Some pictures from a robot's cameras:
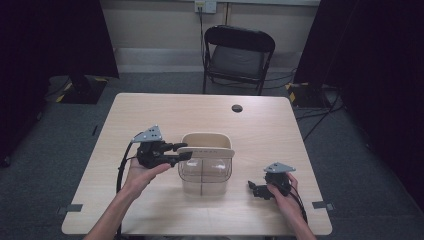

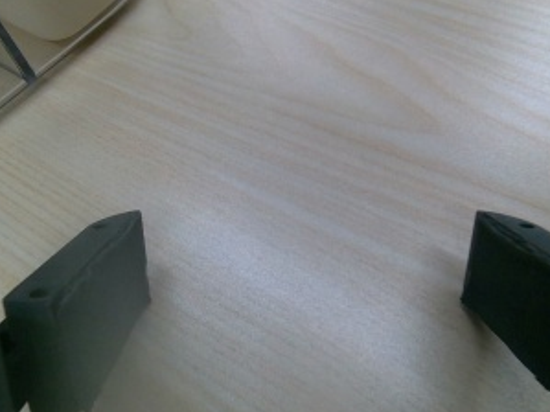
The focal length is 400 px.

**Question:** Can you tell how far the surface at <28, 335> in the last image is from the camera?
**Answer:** 2.5 inches

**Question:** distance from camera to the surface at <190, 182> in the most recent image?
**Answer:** 5.8 inches

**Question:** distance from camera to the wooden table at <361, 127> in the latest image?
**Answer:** 6.1 inches

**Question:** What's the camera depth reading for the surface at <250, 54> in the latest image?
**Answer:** 7.0 inches

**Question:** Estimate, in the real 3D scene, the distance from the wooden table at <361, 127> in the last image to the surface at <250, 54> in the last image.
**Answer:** 2.4 inches

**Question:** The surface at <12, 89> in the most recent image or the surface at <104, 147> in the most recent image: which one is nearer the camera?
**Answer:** the surface at <104, 147> in the most recent image

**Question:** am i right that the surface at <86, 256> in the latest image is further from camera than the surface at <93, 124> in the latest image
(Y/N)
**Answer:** N

